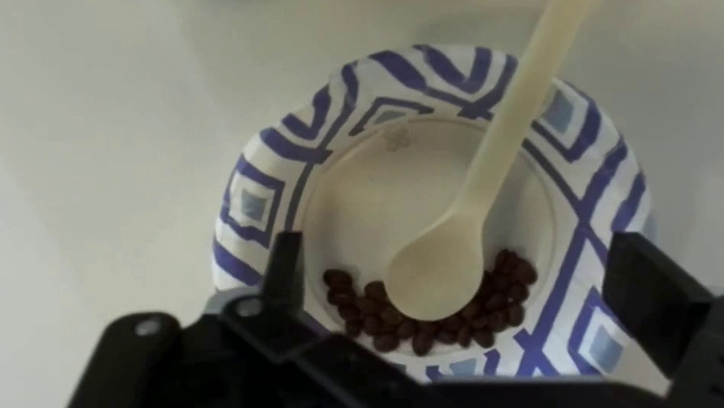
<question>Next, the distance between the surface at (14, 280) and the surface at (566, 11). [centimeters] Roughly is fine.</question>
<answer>Looks like 23 centimeters.</answer>
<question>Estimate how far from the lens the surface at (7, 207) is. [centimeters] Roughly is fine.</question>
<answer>22 centimeters, roughly.</answer>
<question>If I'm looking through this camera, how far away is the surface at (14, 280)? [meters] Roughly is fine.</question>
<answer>0.23 meters from the camera.</answer>
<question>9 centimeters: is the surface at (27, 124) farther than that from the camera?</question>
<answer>yes</answer>
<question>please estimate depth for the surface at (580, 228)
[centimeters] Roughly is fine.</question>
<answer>Close to 21 centimeters.</answer>
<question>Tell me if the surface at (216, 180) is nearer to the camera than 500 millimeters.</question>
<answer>yes</answer>
